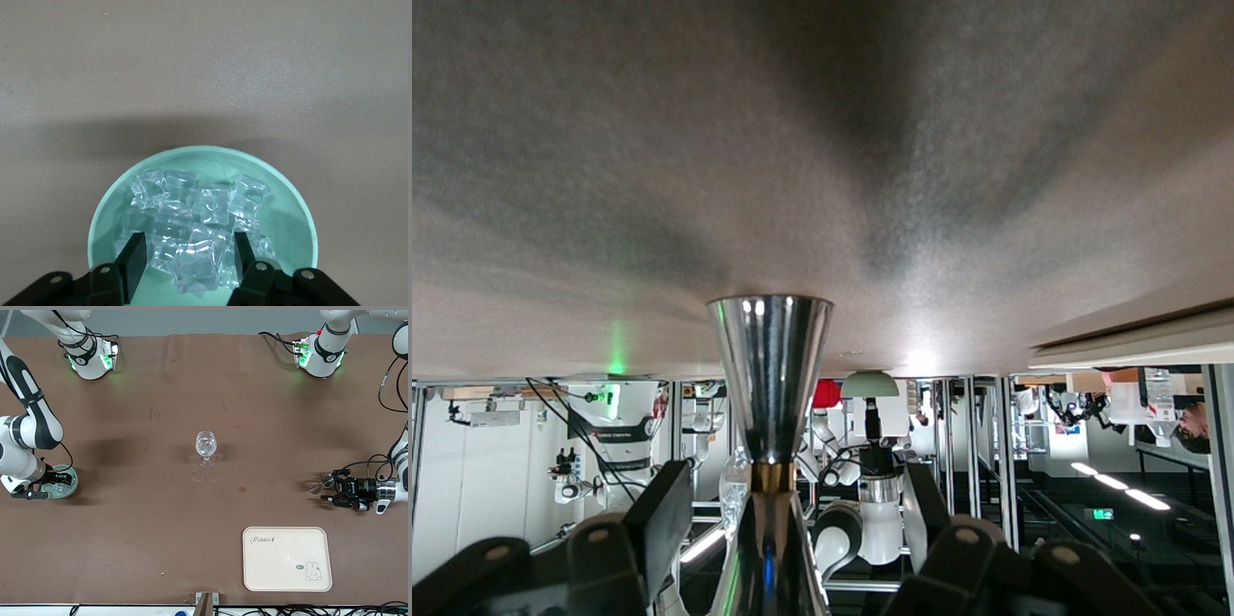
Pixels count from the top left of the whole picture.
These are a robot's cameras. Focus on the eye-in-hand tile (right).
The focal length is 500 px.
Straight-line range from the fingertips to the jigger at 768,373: 5.0 centimeters.
